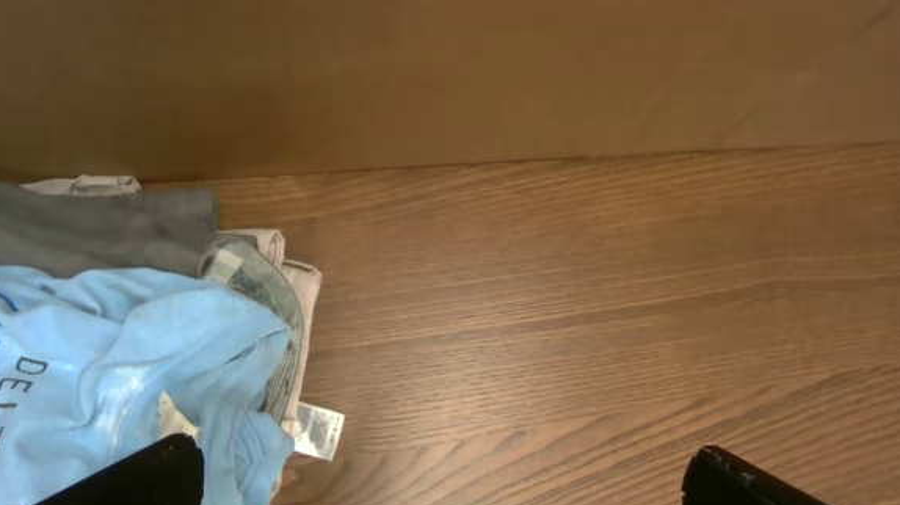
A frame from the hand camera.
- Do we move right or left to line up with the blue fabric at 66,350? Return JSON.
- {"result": "left"}
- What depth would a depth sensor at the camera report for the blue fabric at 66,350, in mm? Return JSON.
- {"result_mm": 281}
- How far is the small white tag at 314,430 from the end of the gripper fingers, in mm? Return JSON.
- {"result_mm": 329}
